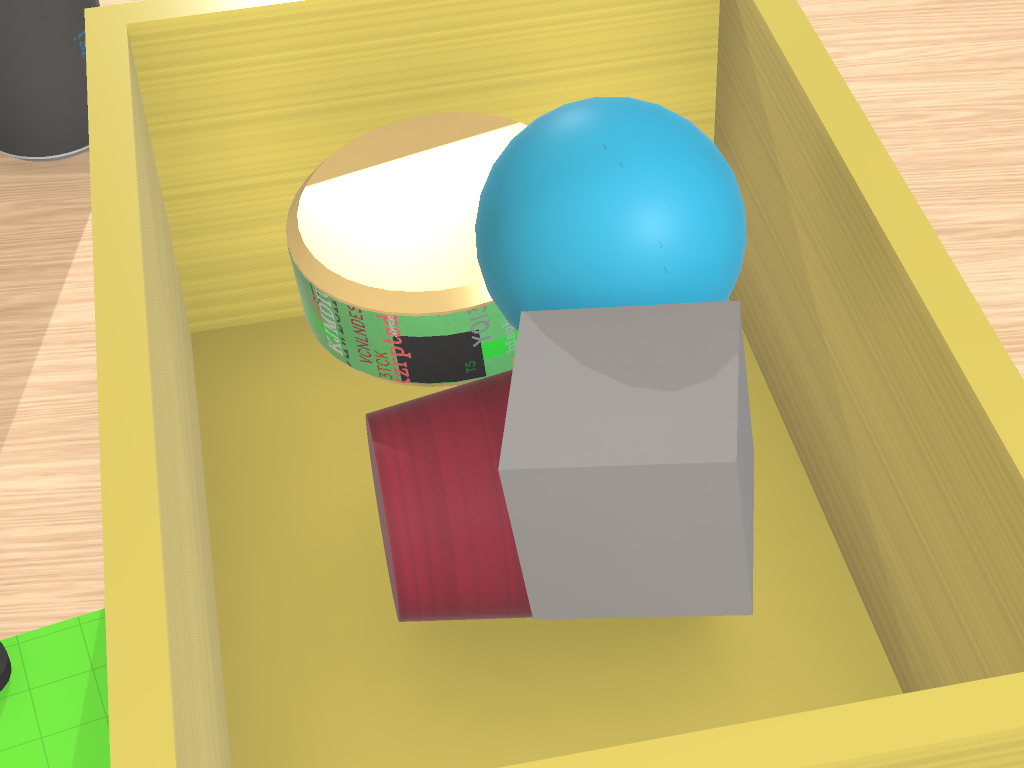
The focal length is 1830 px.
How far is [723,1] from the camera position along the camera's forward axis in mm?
555

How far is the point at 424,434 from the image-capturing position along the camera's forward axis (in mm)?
465

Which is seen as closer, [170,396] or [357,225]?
[170,396]

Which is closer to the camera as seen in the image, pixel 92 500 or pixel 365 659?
pixel 365 659

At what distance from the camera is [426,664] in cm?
49.8

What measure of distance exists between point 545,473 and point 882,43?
0.398 m

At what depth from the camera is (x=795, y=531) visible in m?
0.529

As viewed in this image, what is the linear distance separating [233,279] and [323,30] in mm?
95

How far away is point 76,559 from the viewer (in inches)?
21.21

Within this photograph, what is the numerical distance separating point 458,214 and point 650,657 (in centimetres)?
13.1

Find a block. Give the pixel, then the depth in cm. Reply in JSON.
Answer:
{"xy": [631, 462], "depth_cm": 38.3}

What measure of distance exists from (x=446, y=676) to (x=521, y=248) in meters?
0.130

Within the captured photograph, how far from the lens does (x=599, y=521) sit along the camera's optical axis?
0.396m

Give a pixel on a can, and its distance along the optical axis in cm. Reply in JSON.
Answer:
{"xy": [403, 252], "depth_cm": 48.8}

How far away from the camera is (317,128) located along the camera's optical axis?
0.562 meters

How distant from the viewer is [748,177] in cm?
55.8

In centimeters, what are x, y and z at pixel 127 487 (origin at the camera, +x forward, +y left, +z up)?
(38.7, 8.1, -2.2)

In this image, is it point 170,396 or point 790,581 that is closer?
point 170,396

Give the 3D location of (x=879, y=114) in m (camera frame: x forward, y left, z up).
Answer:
(0.691, -0.138, 0.101)
